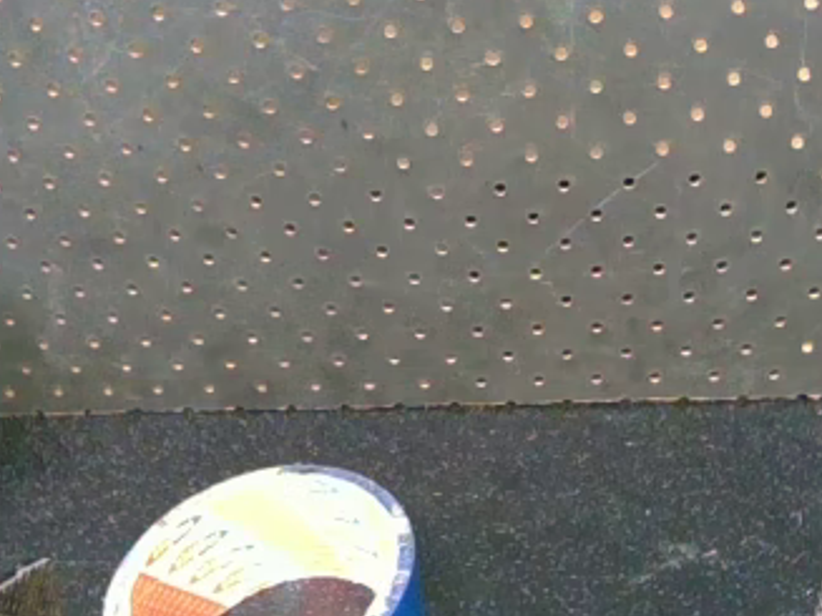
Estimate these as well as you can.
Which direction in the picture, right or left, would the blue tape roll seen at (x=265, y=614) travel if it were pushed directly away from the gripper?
left
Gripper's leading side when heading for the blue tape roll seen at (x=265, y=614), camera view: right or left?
left
